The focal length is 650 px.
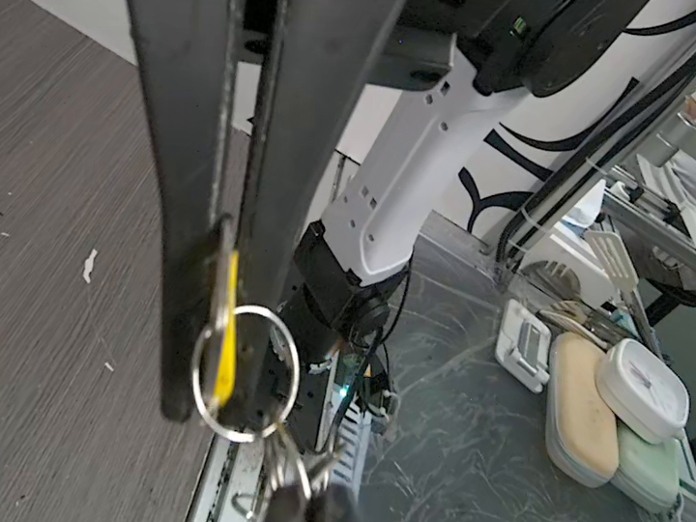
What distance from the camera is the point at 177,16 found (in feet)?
0.291

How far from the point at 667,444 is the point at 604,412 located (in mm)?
84

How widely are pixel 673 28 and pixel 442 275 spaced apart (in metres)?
0.366

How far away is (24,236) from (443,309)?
0.458 m

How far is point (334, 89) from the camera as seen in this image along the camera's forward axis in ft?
0.318

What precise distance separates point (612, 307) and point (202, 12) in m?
0.941

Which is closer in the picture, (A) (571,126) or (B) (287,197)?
(B) (287,197)

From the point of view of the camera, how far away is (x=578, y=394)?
74.9cm

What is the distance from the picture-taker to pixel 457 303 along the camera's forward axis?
0.801 meters

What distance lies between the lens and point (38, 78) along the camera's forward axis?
0.642m

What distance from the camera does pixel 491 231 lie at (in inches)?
35.62

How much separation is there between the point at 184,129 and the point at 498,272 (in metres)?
0.824

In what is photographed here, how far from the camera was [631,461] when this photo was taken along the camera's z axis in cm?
72.8

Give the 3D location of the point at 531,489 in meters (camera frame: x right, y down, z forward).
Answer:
(0.176, 0.201, 0.683)

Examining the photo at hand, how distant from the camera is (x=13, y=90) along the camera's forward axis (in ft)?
2.014

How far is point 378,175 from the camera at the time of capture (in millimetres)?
450

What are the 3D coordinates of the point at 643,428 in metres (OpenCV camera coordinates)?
(0.313, 0.160, 0.749)

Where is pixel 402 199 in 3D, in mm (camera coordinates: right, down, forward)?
(37, -42, 448)

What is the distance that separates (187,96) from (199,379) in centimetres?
4.0
